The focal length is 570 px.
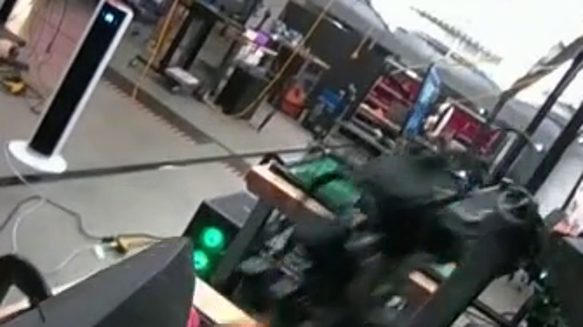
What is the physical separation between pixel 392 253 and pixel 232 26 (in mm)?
5216

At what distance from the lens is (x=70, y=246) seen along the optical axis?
246.7cm

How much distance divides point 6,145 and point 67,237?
2.574ft

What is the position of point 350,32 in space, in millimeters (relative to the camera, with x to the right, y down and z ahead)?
(569, -1249, 5355)

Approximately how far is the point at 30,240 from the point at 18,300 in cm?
182.4

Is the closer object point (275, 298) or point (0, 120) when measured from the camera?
point (275, 298)

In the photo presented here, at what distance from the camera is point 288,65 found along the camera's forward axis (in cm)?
554.3

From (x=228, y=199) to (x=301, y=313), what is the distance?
2.025m

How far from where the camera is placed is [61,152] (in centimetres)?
321.0

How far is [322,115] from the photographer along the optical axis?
5511 mm

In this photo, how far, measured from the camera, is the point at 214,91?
568.8cm

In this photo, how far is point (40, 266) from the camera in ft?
7.321

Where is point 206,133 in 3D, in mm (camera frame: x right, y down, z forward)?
(-754, -271, 5121)

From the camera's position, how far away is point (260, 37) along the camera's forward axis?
5537 mm

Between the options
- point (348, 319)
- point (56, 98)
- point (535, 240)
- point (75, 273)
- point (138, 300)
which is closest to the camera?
point (138, 300)

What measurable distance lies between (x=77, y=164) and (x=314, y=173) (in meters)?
1.673

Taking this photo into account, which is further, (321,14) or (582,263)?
(321,14)

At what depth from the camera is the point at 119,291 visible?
0.266ft

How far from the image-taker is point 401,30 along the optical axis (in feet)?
17.153

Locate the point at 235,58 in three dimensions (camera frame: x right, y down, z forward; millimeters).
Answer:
(-533, -1024, 5555)

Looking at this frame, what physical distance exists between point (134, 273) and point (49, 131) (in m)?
3.044

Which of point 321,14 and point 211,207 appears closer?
point 211,207

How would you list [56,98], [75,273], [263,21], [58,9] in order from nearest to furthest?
[75,273], [56,98], [58,9], [263,21]
